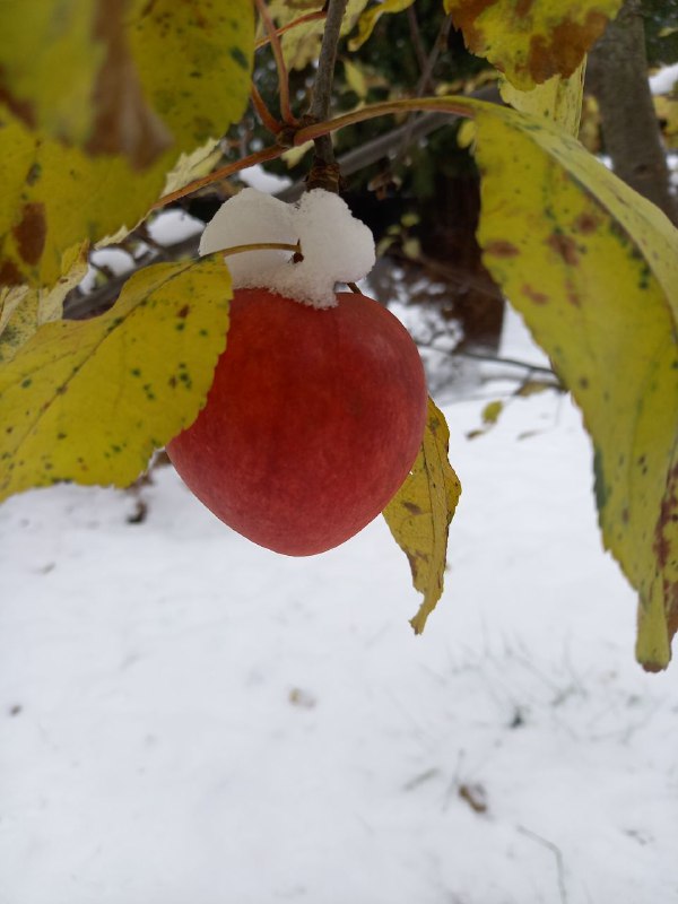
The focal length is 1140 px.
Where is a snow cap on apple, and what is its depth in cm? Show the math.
Pixel: (293, 225)
Edge pixels: (205, 229), (374, 259)
Apparent size = sqrt((374 - 205)^2 + (259 - 229)^2) = 172 px
Real size: about 4.6 cm
Distance from the camera = focal length * real size / apparent size = 1140 * 4.6 / 172 = 30.5 cm
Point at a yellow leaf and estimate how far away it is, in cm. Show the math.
Pixel: (425, 514)
Edge pixels: (418, 632), (432, 401)
Apparent size = sqrt((432 - 418)^2 + (632 - 401)^2) = 231 px
Real size: about 6.7 cm
Distance from the camera = focal length * real size / apparent size = 1140 * 6.7 / 231 = 33.1 cm
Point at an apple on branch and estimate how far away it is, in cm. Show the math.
Pixel: (303, 385)
Edge pixels: (303, 555), (310, 192)
Apparent size = sqrt((310 - 303)^2 + (555 - 192)^2) = 363 px
Real size: about 9.0 cm
Distance from the camera = focal length * real size / apparent size = 1140 * 9.0 / 363 = 28.3 cm
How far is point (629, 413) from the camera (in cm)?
21.9
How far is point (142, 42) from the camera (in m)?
0.209
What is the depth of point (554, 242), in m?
0.223
